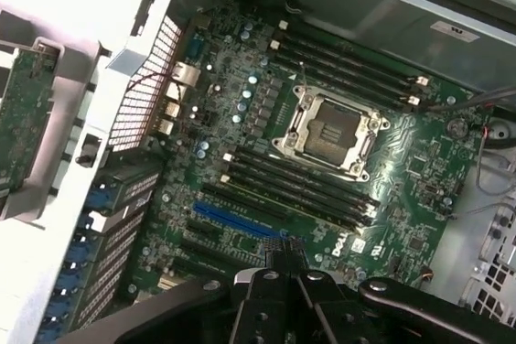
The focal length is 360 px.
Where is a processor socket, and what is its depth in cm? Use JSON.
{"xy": [332, 131], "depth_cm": 35.7}
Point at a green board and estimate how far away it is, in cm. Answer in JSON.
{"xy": [418, 166], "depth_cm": 35.9}
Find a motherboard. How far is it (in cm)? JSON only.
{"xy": [302, 135], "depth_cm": 35.4}
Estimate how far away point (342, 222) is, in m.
0.348
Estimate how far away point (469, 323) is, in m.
0.081
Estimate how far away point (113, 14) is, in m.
0.376
